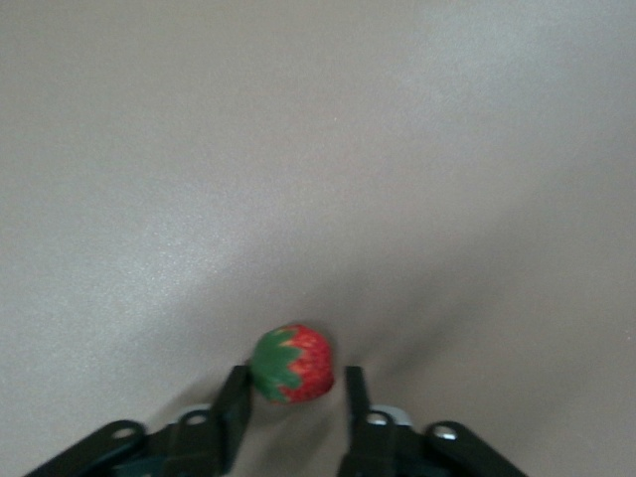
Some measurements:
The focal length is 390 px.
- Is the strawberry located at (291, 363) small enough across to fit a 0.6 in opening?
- No
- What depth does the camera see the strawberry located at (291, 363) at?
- The strawberry located at (291, 363) sits about 0.143 m away.
